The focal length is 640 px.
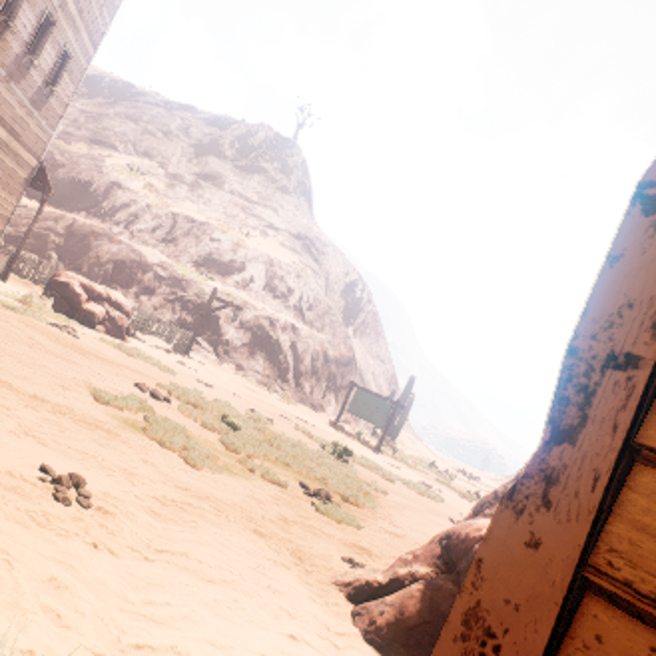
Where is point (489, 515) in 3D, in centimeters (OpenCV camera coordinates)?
(135, 161, 587)

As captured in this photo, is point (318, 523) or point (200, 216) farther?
point (200, 216)

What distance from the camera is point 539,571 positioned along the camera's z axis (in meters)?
1.10

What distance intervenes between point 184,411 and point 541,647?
1119cm

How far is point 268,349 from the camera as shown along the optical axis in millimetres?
30304

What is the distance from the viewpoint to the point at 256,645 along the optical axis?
3.86 meters

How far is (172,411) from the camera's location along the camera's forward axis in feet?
36.9

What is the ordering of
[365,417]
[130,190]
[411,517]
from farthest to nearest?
1. [130,190]
2. [365,417]
3. [411,517]

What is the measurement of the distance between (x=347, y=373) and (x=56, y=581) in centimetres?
3227

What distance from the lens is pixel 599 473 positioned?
109 cm

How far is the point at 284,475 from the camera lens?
1036cm

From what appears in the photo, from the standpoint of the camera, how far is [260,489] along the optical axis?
839cm

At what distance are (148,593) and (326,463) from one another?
9703 mm

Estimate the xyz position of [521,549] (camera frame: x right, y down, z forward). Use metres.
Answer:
(0.31, 0.36, 1.13)

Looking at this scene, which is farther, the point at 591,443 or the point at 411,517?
the point at 411,517

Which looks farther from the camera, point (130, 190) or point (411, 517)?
point (130, 190)

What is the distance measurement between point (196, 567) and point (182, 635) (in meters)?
1.08

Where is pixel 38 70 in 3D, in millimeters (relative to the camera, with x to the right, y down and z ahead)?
(-7836, -6966, 16024)

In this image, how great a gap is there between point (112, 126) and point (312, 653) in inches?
2021

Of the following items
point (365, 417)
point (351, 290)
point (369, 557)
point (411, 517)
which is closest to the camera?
point (369, 557)

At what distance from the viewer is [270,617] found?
4.35 meters

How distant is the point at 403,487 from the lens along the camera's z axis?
1686 centimetres

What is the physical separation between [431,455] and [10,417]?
46.3m
